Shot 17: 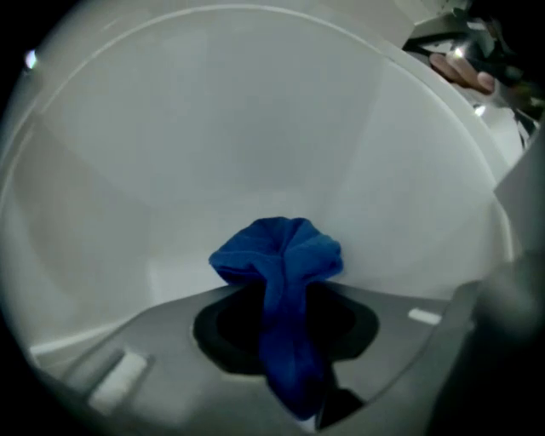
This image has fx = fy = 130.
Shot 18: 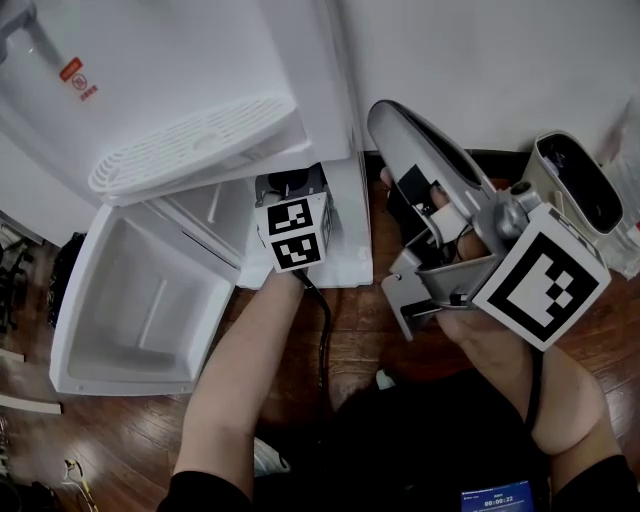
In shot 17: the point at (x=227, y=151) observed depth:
5.9 inches
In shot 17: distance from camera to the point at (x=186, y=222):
6.2 inches
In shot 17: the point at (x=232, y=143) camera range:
5.8 inches
